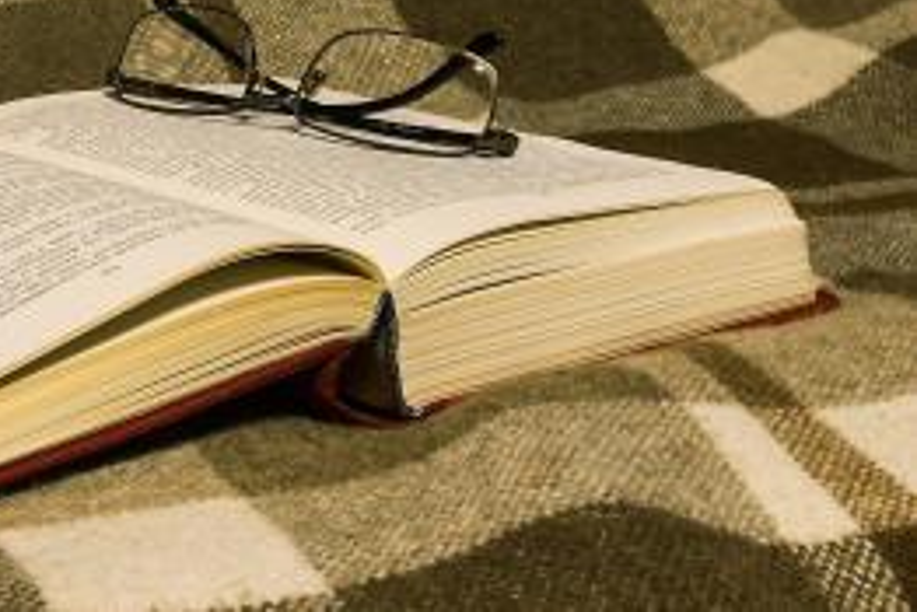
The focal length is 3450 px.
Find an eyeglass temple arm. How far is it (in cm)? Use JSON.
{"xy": [421, 85], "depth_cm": 82.5}
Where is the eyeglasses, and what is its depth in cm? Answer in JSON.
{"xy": [327, 85], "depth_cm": 86.7}
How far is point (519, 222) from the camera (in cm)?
72.1
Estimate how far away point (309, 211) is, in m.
0.74
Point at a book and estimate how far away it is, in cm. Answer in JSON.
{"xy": [75, 292], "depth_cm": 67.8}
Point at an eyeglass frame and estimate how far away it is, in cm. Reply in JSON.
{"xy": [309, 82], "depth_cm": 83.4}
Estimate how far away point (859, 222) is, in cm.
85.4
